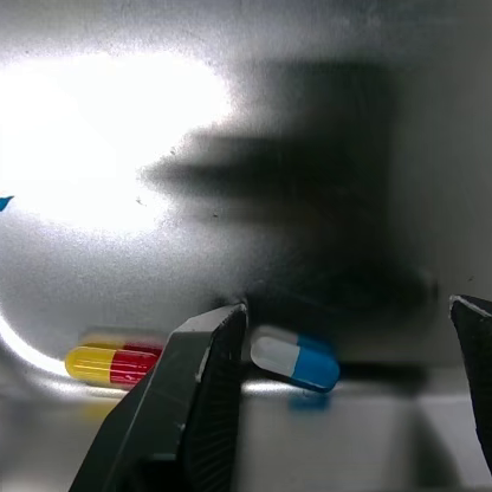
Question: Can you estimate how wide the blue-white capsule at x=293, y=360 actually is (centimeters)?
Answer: 1.0 centimeters

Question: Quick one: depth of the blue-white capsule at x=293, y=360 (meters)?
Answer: 0.103 meters

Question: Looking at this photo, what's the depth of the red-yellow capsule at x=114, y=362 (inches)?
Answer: 3.9 inches

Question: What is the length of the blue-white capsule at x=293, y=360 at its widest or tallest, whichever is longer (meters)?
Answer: 0.021 meters

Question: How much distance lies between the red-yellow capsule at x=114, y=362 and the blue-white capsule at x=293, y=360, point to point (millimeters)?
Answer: 39 millimeters

